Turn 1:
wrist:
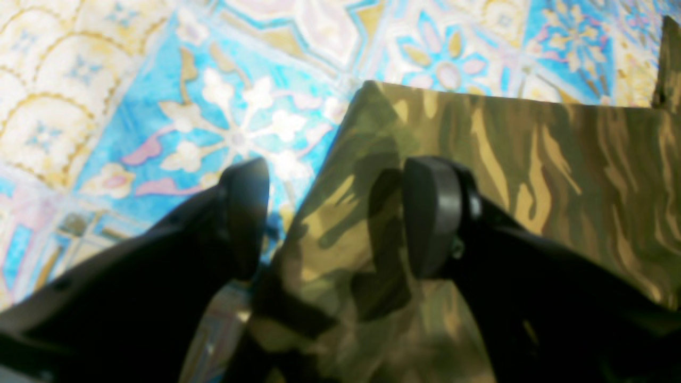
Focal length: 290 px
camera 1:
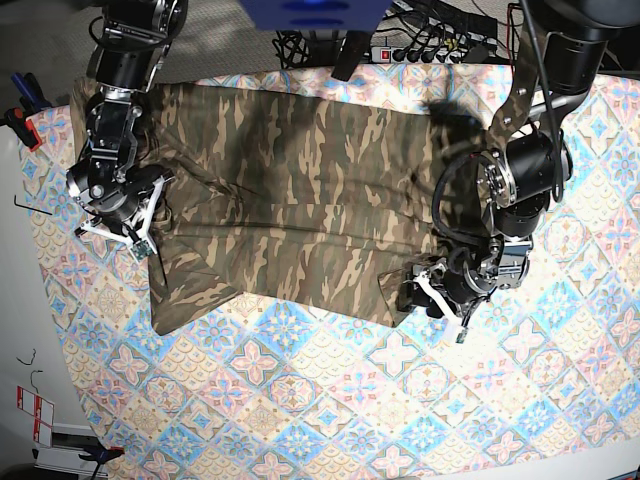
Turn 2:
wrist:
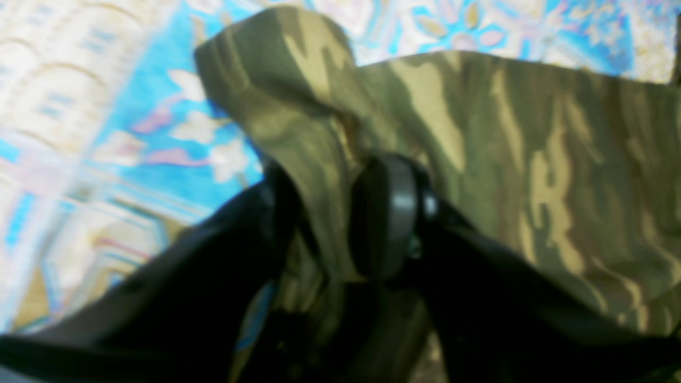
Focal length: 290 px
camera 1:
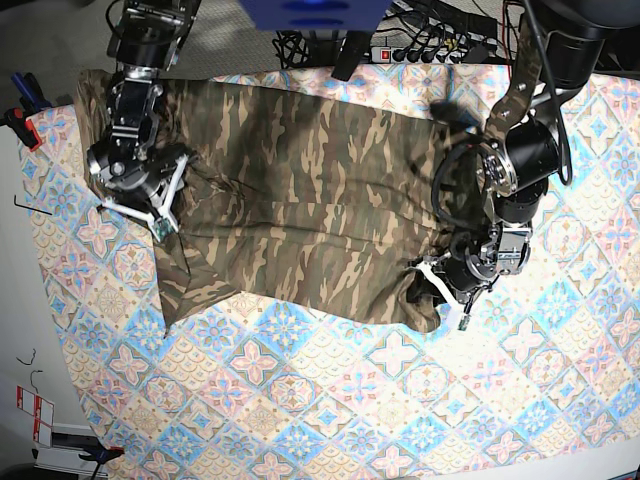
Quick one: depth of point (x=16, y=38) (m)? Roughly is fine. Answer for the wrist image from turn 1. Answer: Approximately 0.14 m
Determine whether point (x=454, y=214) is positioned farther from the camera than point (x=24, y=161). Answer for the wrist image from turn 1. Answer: No
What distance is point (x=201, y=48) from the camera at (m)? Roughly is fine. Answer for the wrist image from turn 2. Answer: Approximately 0.11 m
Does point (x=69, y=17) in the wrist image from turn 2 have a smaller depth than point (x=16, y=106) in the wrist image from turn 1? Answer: Yes
